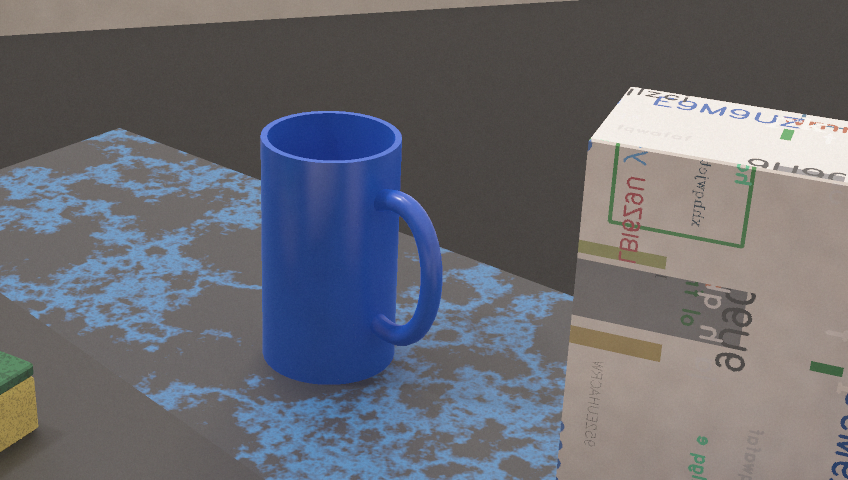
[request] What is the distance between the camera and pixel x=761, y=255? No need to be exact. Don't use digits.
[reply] Forty-seven centimetres.
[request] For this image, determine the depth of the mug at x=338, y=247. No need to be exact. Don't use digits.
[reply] Sixty-five centimetres.
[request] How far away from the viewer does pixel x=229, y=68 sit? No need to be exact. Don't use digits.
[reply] Three hundred fifty centimetres.
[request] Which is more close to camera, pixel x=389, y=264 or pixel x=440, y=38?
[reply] Pixel x=389, y=264.
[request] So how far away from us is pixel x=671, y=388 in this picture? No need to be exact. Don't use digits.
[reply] Fifty centimetres.
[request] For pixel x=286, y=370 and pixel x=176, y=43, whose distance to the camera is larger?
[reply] Pixel x=176, y=43.
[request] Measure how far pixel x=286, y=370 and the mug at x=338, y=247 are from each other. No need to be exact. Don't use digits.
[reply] Seven centimetres.
